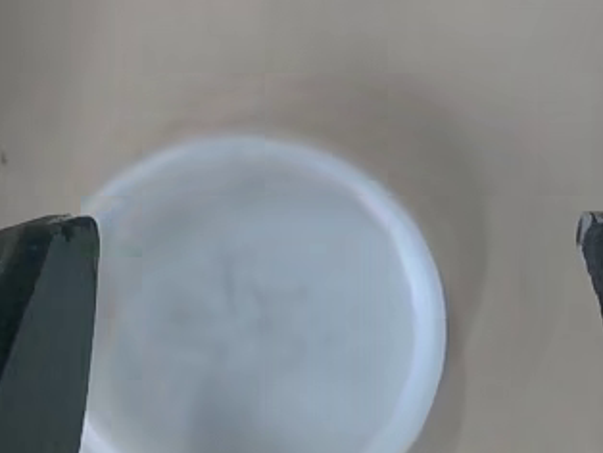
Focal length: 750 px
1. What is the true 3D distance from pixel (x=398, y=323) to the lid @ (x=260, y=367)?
~2.3 cm
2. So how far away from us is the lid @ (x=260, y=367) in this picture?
~11.9 cm
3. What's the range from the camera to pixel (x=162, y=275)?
~11.9 cm
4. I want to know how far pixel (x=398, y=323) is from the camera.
~12.1 cm
